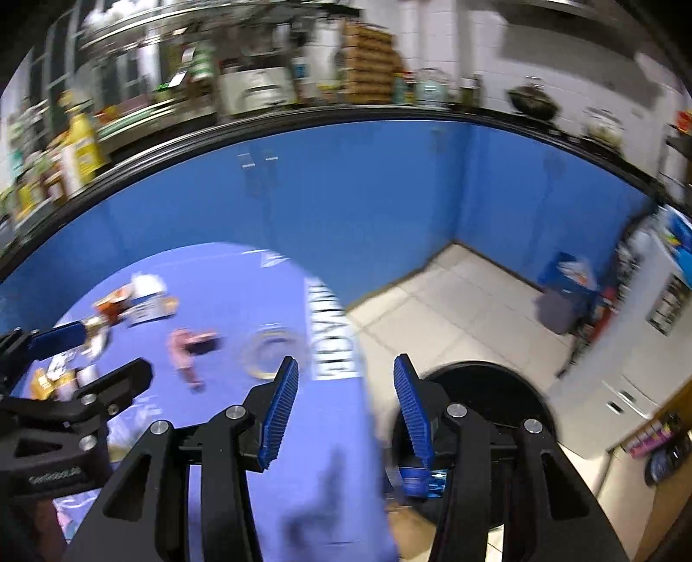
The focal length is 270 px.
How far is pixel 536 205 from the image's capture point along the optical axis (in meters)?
0.949

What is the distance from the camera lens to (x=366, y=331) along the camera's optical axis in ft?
3.350

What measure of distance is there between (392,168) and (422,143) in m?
0.185

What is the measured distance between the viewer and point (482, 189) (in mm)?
1149

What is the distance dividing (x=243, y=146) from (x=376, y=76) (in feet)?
3.051

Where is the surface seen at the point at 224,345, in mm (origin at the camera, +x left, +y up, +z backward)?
(130, -56, -258)

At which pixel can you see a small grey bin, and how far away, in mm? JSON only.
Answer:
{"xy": [558, 307], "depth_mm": 868}

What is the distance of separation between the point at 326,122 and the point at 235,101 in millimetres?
472

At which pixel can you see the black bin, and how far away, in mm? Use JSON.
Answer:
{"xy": [489, 389], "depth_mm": 320}

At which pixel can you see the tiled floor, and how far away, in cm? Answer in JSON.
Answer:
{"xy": [454, 311], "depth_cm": 107.8}

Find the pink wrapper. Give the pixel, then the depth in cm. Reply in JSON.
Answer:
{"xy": [183, 344], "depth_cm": 23.1}

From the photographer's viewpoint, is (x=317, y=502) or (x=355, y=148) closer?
(x=317, y=502)

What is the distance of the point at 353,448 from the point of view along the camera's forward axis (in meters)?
0.179

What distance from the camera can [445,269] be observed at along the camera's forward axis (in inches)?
51.34

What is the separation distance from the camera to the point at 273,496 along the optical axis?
0.476ft

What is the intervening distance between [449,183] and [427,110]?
395 millimetres

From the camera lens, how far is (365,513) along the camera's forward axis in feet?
0.452

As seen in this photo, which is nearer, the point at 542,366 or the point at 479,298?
the point at 542,366

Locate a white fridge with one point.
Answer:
(662,303)

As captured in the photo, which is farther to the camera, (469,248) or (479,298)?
(469,248)

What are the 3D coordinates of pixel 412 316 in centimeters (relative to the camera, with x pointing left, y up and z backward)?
(-27.4, -9.8, -106.9)

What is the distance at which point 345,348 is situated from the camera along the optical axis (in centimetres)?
25.3
